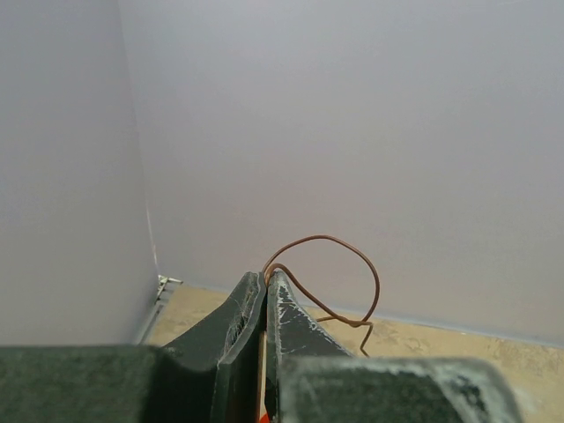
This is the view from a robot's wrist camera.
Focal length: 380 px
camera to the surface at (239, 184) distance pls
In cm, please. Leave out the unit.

75.5

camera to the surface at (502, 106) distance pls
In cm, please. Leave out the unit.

59.0

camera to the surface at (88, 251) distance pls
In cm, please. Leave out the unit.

63.0

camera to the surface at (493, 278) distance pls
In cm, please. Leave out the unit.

78.8

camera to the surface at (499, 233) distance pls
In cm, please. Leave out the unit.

72.4

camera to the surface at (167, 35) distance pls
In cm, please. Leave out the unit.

61.3

